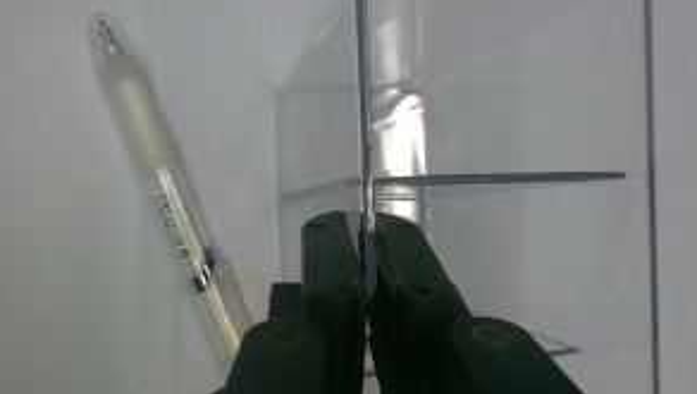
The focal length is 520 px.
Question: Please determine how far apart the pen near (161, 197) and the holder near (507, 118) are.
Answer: 13.9 centimetres.

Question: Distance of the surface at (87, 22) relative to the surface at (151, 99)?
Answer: 3.3 centimetres.

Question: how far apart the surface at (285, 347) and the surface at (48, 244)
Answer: 13.0 centimetres.

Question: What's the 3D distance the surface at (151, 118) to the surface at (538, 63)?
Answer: 15.7 centimetres.

